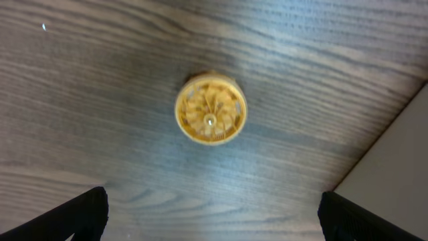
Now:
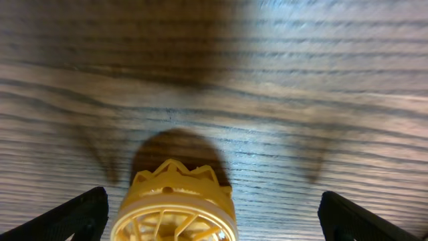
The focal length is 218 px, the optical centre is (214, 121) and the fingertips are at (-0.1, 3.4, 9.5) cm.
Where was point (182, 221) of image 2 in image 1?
[218, 93]
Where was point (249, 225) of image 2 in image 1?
[250, 131]
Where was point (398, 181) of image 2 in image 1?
[342, 106]
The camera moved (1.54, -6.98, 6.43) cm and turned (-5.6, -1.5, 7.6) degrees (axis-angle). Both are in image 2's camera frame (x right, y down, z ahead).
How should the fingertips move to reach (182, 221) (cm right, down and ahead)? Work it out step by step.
Same point in image 1: (218, 93)
Lens distortion: small
With the camera's turn undone = (218, 93) rotated by (5.6, 1.5, -7.6) degrees = (219, 70)
Parallax in y = 70 - 221 = -151 px
Pixels from centre = 70 - 121 = -51 px
Depth = (focal length · move down - pixels from centre · move ahead) / parallax = (218 · (-6.98) - (-51) · 6.43) / (-151) = (-1521.64 - (-327.93)) / (-151) = -1193.71 / (-151) = 7.9 cm
Right of the camera = (x - centre x) · depth / focal length = (182 - 214) · 7.9 / 218 = -1.2 cm
Down from the camera = (y - centre y) · depth / focal length = (221 - 121) · 7.9 / 218 = 3.6 cm
Offset = (right, down, depth) - fingertips = (-1.2, 3.6, 7.9) - (-0.1, 3.4, 9.5) = (-1.1, 0.2, -1.6) cm
Between the fingers? yes
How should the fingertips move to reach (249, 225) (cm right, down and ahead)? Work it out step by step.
Same point in image 1: (250, 131)
Lens distortion: small
With the camera's turn undone = (250, 131) rotated by (5.6, 1.5, -7.6) degrees = (256, 104)
Parallax in y = 104 - 225 = -121 px
Pixels from centre = 104 - 121 = -17 px
Depth = (focal length · move down - pixels from centre · move ahead) / parallax = (218 · (-6.98) - (-17) · 6.43) / (-121) = (-1521.64 - (-109.31)) / (-121) = -1412.33 / (-121) = 11.7 cm
Right of the camera = (x - centre x) · depth / focal length = (249 - 214) · 11.7 / 218 = 1.9 cm
Down from the camera = (y - centre y) · depth / focal length = (225 - 121) · 11.7 / 218 = 5.6 cm
Offset = (right, down, depth) - fingertips = (1.9, 5.6, 11.7) - (-0.1, 3.4, 9.5) = (2.0, 2.2, 2.2) cm
Between the fingers? no
